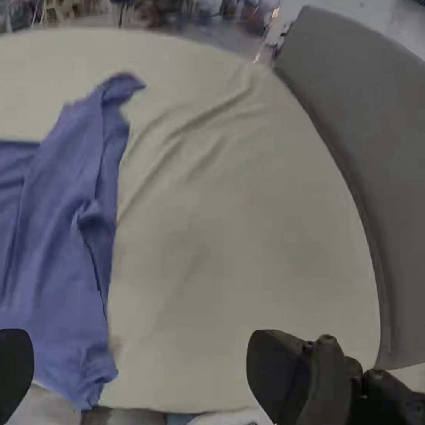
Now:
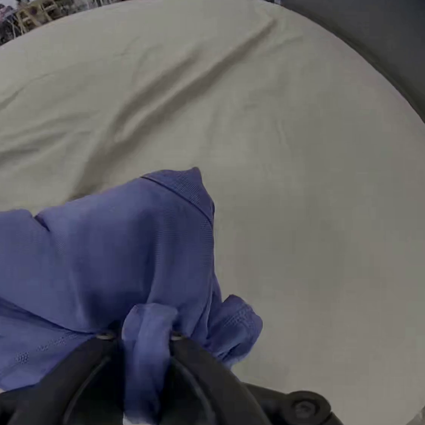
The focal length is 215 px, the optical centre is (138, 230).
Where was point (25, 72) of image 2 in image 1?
[37, 95]
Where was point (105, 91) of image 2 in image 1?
[89, 143]
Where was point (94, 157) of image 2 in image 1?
[72, 190]
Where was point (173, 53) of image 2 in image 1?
[144, 122]
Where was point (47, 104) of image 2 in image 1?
[50, 139]
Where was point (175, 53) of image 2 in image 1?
[145, 123]
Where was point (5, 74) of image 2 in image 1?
[21, 88]
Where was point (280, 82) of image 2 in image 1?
[207, 161]
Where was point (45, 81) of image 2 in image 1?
[51, 115]
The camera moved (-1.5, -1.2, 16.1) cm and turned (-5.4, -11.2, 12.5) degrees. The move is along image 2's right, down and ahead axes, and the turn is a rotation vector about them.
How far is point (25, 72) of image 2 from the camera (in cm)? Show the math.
Same point in image 1: (37, 95)
Lens distortion: too large to triangulate
Depth ≈ 36.9 cm
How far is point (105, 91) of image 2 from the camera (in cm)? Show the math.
Same point in image 1: (89, 143)
Lens distortion: too large to triangulate
Depth ≈ 24.8 cm
